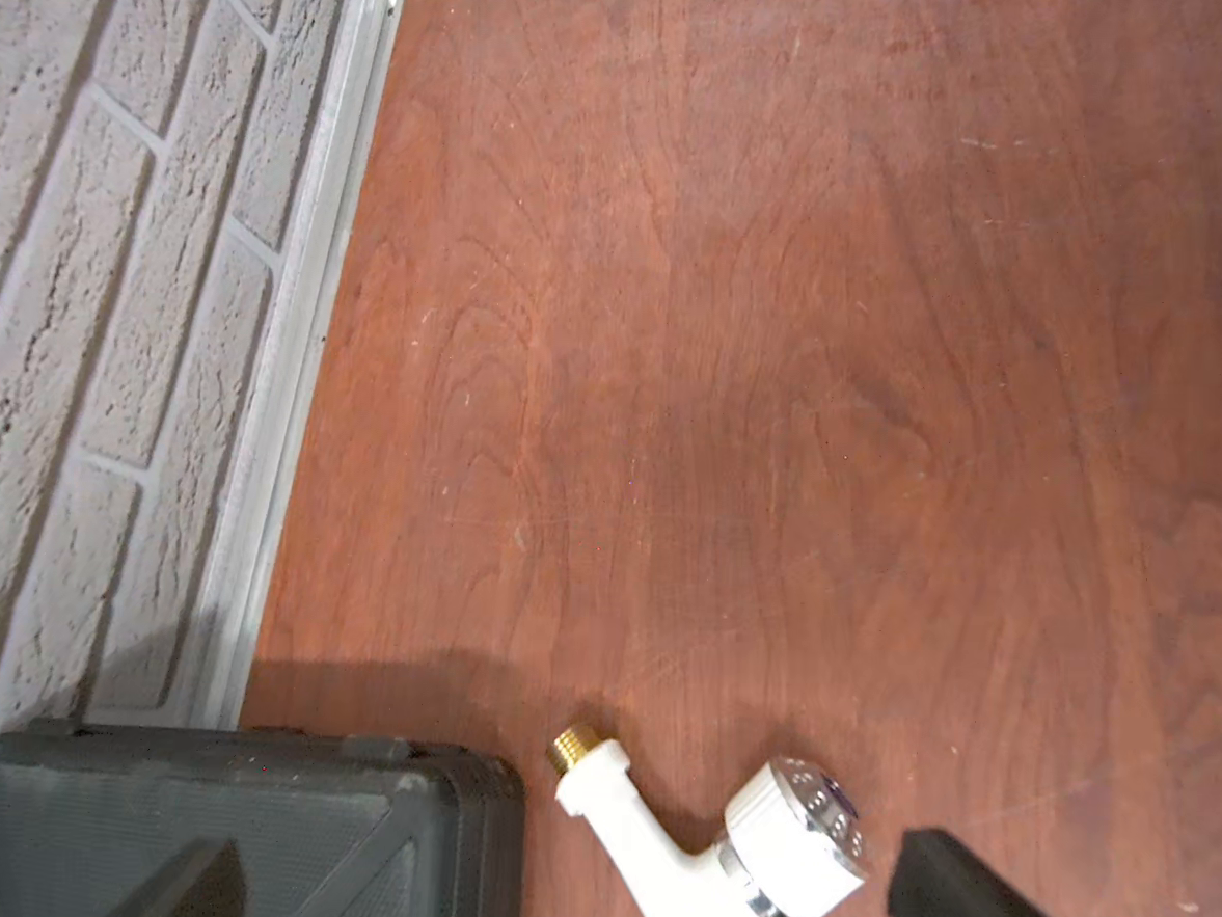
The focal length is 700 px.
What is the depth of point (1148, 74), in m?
0.258
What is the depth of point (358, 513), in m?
0.318
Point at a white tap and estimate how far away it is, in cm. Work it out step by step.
Pixel: (716, 898)
Opposite edges: (640, 909), (849, 803)
Size in the image = √((849 - 640)² + (909 - 803)²) = 234 px
True size ≈ 6.9 cm
Depth = focal length · true size / size in the image = 700 · 6.9 / 234 = 20.6 cm
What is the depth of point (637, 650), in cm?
25.6
